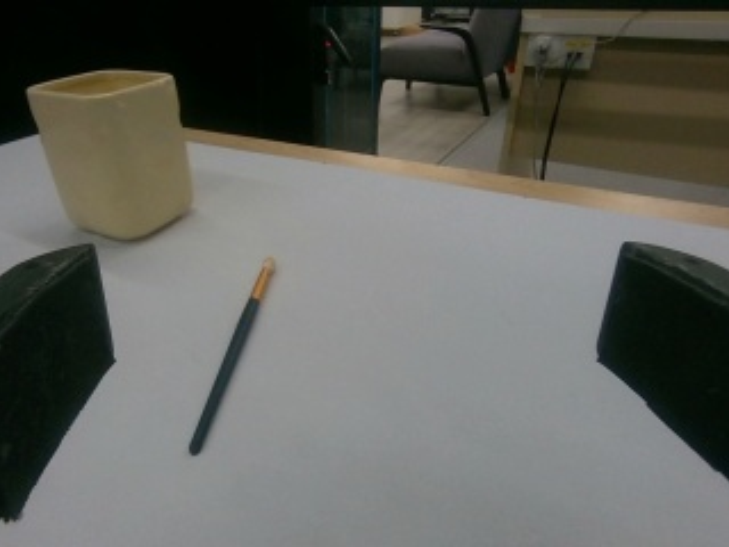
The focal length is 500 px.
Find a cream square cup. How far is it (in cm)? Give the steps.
Pixel: (110, 149)
Endpoints: (51, 168), (185, 141)
Size in pixels = √((185 - 51)² + (168 - 141)²) = 137 px
Physical size ≈ 10.0 cm
Depth = focal length · physical size / size in pixels = 500 · 10.0 / 137 = 36.5 cm
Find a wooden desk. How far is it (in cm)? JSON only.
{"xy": [657, 103], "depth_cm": 131.4}
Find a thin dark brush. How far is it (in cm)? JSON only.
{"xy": [231, 349], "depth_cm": 26.4}
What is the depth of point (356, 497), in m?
0.192
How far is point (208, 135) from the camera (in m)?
0.701
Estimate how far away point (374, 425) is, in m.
0.223
